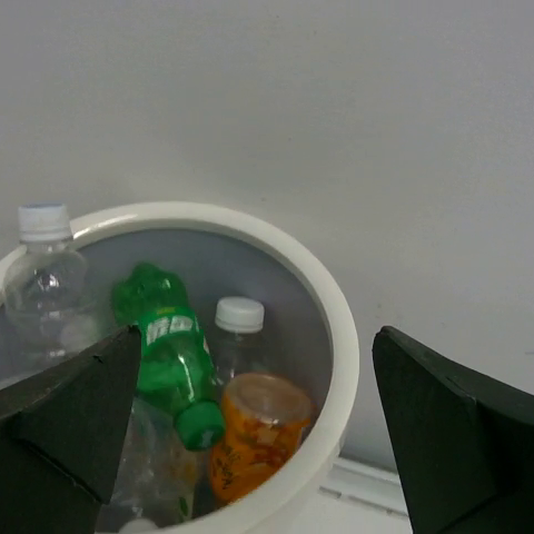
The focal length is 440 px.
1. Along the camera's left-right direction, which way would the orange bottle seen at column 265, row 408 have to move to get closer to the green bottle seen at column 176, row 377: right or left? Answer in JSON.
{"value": "left"}
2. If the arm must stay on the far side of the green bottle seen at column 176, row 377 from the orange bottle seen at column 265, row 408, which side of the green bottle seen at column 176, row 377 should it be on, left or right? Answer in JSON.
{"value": "left"}
